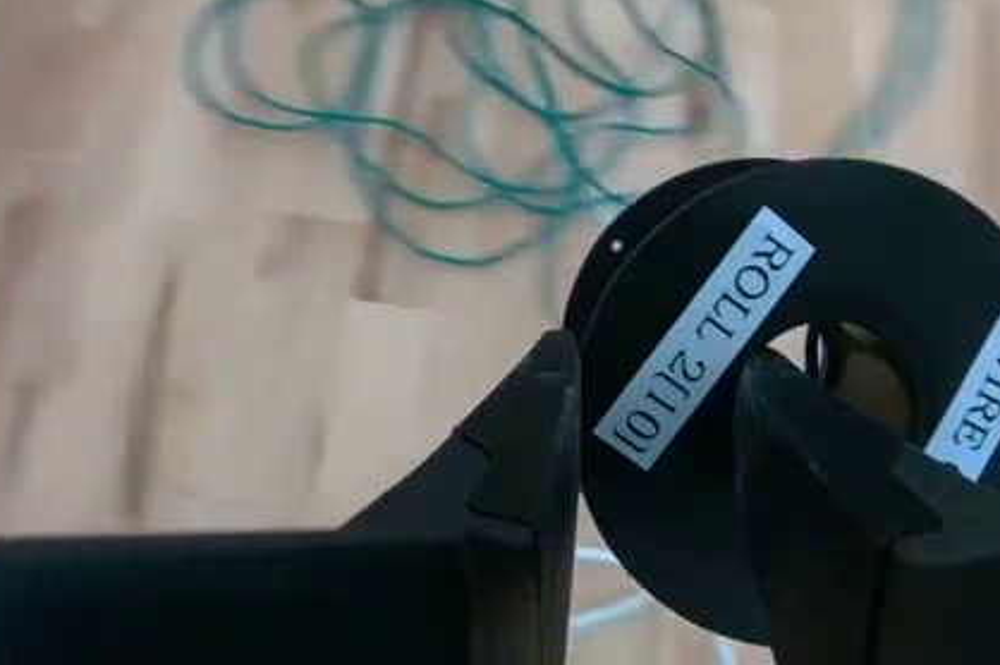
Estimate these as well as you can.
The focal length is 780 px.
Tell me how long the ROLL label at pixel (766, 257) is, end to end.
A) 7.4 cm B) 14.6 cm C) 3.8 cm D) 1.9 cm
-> C
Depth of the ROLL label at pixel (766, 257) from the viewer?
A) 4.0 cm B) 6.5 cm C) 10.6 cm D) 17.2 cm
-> C
